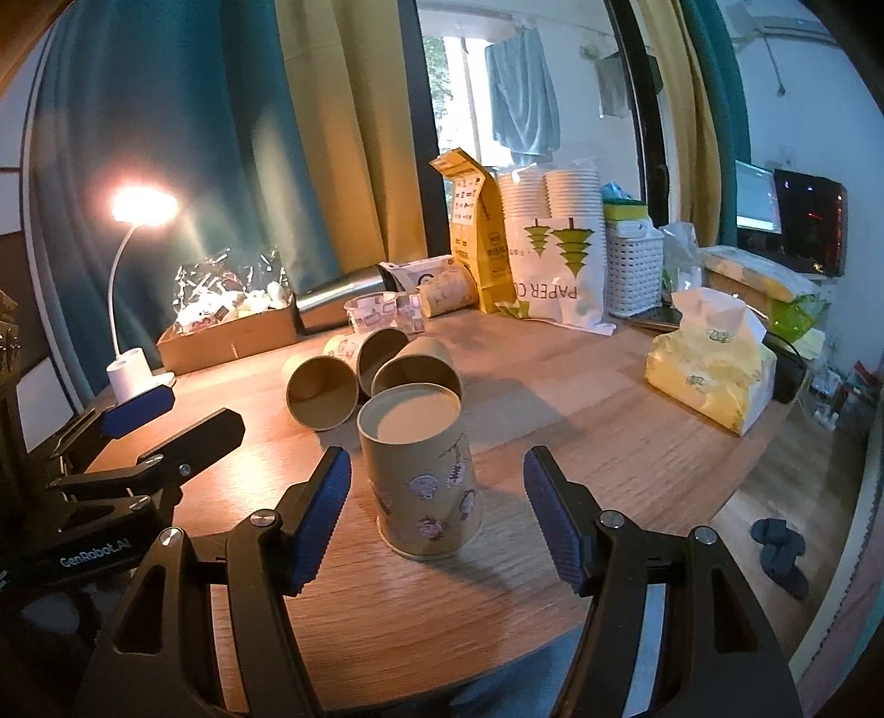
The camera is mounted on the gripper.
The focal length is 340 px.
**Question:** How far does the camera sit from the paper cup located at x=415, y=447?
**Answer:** I'd estimate 15 cm.

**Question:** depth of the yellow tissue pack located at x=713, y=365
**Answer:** That's 22 cm.

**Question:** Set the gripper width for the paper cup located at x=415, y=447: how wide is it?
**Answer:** The paper cup located at x=415, y=447: about 5 cm.

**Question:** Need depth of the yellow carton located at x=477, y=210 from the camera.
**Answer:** Estimated at 45 cm.

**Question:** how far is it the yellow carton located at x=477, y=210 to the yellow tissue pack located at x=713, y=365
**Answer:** ~37 cm

